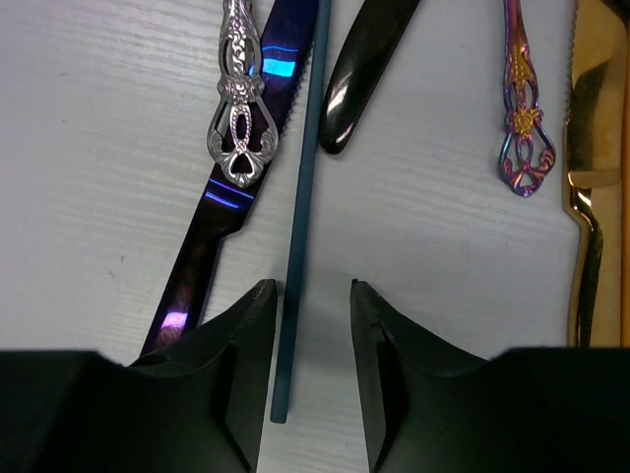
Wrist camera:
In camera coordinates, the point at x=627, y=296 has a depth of 14.2 centimeters.
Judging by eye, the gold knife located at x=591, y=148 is 13.6 centimeters from the camera.
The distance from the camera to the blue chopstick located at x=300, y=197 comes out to 14.3 centimeters.
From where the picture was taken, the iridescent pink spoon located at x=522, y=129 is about 13.6 centimeters away.
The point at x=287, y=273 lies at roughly 14.8 centimeters from the camera.
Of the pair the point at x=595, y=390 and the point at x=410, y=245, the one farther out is the point at x=410, y=245.
